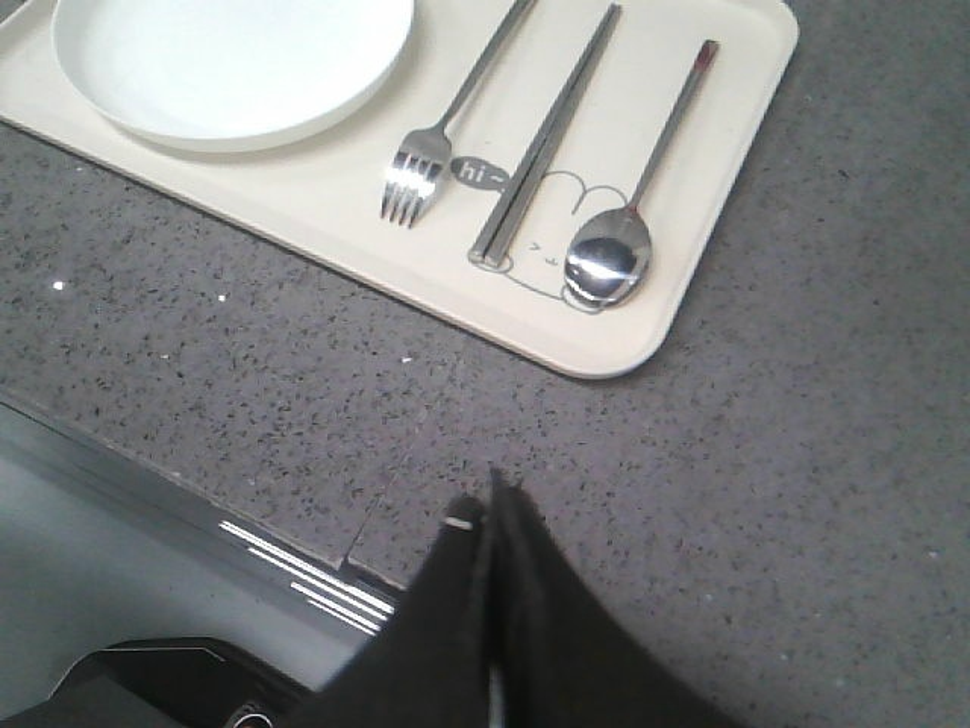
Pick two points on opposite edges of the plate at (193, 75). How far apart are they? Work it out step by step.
Real size ≈ 16.2 cm
Edge pixels: (67, 75), (387, 75)
Size in the image = 387 - 67 = 320 px
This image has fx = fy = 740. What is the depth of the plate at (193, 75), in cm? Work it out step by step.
Distance = focal length × real size / size in the image = 740 × 16.2 / 320 = 37.5 cm
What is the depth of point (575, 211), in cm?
35.9
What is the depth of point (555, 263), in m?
0.34
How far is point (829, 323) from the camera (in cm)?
33.2
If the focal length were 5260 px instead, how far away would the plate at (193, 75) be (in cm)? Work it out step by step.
Distance = focal length × real size / size in the image = 5260 × 16.2 / 320 = 266.3 cm
